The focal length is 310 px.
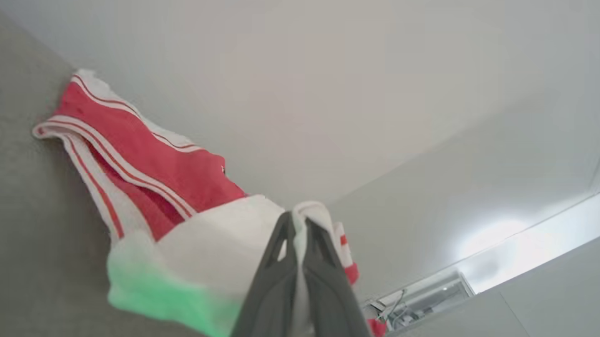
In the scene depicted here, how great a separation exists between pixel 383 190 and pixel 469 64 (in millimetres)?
344

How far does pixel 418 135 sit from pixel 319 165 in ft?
0.735

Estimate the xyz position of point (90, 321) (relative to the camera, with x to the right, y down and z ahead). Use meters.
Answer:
(-0.113, 0.083, 0.164)

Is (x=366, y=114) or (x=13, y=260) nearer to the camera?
(x=13, y=260)

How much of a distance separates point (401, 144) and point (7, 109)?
2.076 feet

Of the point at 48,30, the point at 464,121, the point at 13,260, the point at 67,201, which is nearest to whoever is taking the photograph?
the point at 13,260

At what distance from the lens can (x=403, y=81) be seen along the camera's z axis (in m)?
0.559

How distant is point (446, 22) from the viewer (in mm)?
489

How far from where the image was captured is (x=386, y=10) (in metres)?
0.459

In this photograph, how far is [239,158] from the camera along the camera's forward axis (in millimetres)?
597

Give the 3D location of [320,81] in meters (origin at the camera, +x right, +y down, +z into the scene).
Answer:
(0.034, -0.147, 0.521)

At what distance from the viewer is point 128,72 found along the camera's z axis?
1.397 ft

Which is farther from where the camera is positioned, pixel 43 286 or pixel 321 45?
pixel 321 45

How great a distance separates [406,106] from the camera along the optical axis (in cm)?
60.0

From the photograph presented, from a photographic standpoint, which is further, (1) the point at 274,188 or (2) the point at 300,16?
(1) the point at 274,188

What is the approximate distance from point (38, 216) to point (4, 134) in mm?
57

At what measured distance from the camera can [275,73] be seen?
488 millimetres

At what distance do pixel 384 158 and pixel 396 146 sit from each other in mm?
40

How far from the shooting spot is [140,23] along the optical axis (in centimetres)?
38.7

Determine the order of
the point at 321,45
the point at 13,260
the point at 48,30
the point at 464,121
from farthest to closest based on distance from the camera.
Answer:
the point at 464,121
the point at 321,45
the point at 48,30
the point at 13,260

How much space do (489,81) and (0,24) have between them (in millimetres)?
707

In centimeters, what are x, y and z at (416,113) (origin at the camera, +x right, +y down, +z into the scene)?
(23.4, -11.1, 61.8)

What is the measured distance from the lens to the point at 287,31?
17.53 inches
